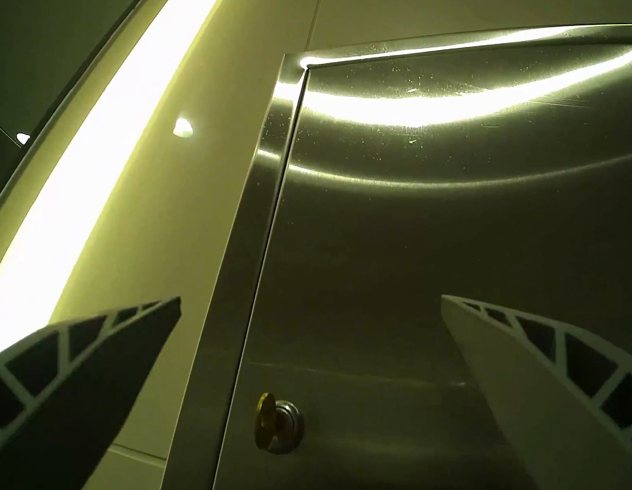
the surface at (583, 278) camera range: 17 cm
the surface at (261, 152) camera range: 27 cm
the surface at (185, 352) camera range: 21 cm
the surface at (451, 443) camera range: 16 cm
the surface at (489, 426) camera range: 15 cm
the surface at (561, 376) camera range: 7 cm
